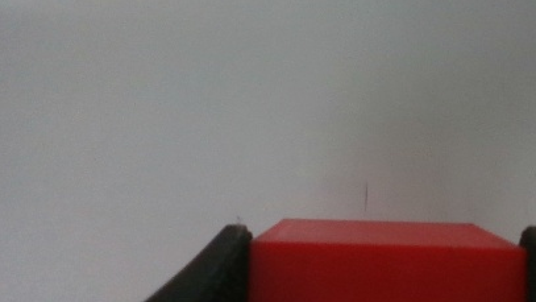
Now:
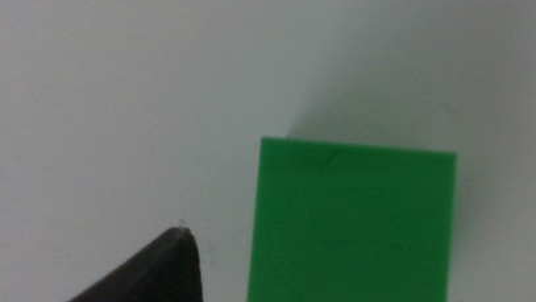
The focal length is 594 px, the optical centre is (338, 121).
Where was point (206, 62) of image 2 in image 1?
out of view
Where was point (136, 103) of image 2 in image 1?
out of view
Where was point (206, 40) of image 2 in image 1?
out of view
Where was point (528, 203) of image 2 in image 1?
out of view
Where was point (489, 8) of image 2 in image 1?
out of view
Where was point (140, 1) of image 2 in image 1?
out of view
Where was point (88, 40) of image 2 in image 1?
out of view
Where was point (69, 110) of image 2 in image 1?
out of view
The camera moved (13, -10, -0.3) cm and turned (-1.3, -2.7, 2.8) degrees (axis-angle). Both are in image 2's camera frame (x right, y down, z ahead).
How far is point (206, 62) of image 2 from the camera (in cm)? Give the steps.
Same point in image 1: out of view, so can't triangulate
Estimated depth ≈ 19.6 cm
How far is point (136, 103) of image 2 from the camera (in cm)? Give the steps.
Same point in image 1: out of view, so can't triangulate
Estimated depth ≈ 19.5 cm
